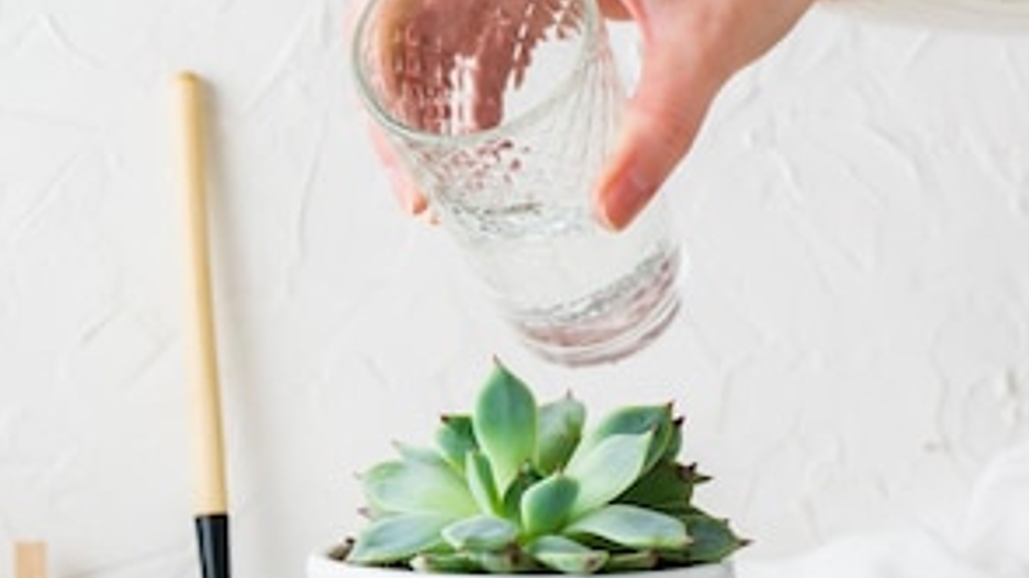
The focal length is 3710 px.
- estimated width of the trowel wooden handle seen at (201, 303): 0.9 cm
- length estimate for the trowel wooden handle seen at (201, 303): 13.9 cm
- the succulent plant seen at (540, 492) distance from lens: 88.5 cm
